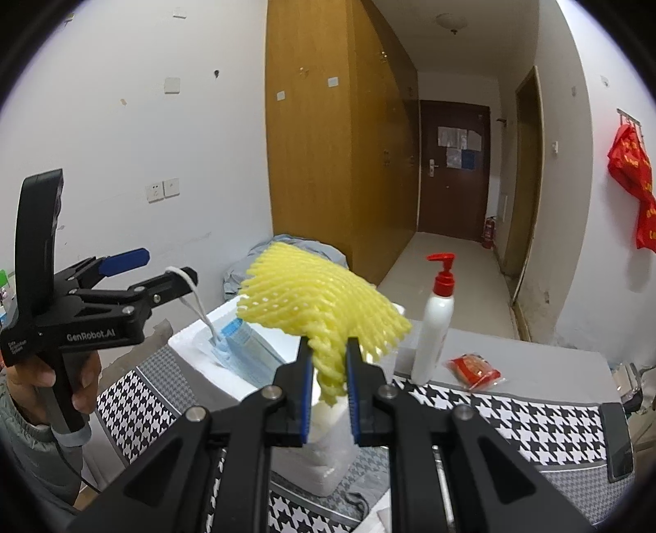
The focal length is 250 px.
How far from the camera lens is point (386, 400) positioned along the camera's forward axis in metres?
0.070

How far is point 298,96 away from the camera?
1.180m

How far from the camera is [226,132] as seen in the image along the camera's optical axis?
112.1 centimetres

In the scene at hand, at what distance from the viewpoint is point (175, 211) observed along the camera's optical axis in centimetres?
99.9

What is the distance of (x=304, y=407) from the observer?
0.235 ft

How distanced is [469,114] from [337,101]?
2708 mm

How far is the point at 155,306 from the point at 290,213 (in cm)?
150.6

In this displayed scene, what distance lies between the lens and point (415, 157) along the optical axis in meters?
2.885

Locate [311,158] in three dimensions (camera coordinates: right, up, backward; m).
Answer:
(-0.095, 0.693, -1.324)

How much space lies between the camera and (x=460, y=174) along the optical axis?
297.0 cm

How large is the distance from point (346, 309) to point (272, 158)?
158.2 centimetres

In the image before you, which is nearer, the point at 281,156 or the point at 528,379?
the point at 528,379

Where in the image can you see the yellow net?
(320, 304)

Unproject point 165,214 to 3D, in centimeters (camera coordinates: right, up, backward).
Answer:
(-74.9, 30.0, -95.4)

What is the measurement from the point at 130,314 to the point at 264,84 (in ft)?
5.684

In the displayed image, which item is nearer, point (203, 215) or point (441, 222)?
point (203, 215)

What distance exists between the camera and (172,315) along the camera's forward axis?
3.578ft

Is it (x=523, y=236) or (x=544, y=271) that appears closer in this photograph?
(x=544, y=271)
